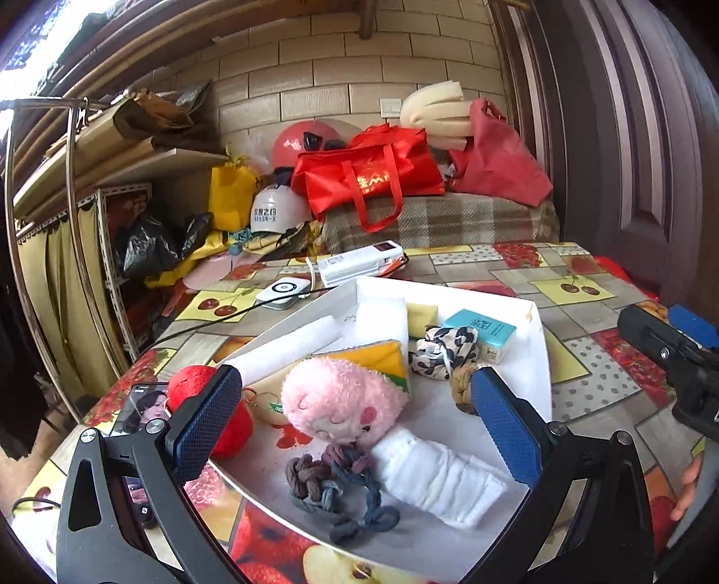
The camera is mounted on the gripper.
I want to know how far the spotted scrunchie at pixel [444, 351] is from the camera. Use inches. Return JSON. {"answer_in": 8.8}
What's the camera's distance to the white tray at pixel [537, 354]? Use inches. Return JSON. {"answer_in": 8.4}
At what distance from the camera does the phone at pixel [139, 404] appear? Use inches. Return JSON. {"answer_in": 7.5}
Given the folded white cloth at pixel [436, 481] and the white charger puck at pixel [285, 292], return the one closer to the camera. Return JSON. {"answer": "folded white cloth"}
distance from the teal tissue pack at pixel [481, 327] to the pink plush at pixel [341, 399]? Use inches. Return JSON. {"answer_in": 7.1}
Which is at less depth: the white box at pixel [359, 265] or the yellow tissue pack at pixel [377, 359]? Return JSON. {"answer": "yellow tissue pack"}
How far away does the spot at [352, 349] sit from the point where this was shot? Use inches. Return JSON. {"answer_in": 7.9}
